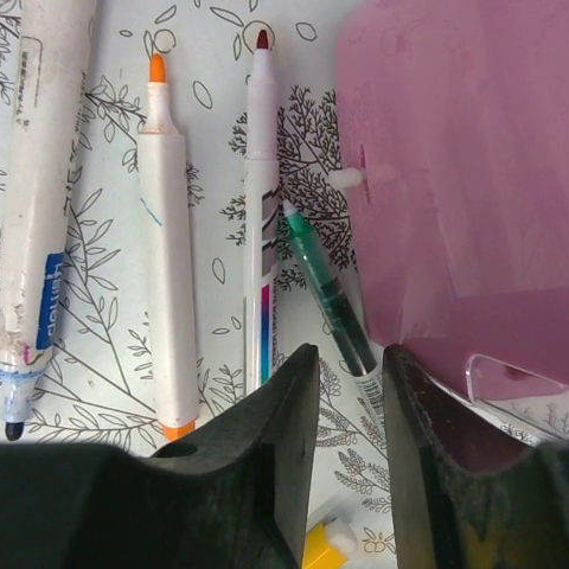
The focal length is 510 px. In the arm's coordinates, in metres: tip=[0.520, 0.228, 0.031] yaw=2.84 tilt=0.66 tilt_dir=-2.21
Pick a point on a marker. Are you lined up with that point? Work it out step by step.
Marker: pixel (160, 139)
Going straight down, the gripper lands at: (335, 331)
Gap right in the image ≈ -0.047 m
Gap up in the image ≈ 0.061 m
Image right, in the arm's axes = (cos(yaw), sin(yaw)) = (cos(2.84), sin(2.84)) = (-0.955, 0.297)
Image up, in the arm's axes = (-sin(yaw), cos(yaw)) = (-0.297, -0.955)
Move = gap right * image right + gap up * image up = -0.047 * (-0.955, 0.297) + 0.061 * (-0.297, -0.955) = (0.027, -0.072) m
Goal = tip + move = (0.520, 0.228) + (0.027, -0.072) = (0.547, 0.156) m
Distance to move = sqrt(0.027^2 + (-0.072)^2) = 0.077 m
Lined up (within 0.02 m)? 0.077 >= 0.02, so no
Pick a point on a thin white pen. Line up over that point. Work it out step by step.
Thin white pen: pixel (261, 95)
Going straight down, the gripper lands at: (335, 331)
Gap right in the image ≈ -0.020 m
Gap up in the image ≈ 0.072 m
Image right, in the arm's axes = (cos(yaw), sin(yaw)) = (cos(2.84), sin(2.84)) = (-0.955, 0.297)
Image up, in the arm's axes = (-sin(yaw), cos(yaw)) = (-0.297, -0.955)
Move = gap right * image right + gap up * image up = -0.020 * (-0.955, 0.297) + 0.072 * (-0.297, -0.955) = (-0.002, -0.075) m
Goal = tip + move = (0.520, 0.228) + (-0.002, -0.075) = (0.518, 0.153) m
Distance to move = sqrt((-0.002)^2 + (-0.075)^2) = 0.075 m
Already lined up (within 0.02 m)? 0.075 >= 0.02, so no
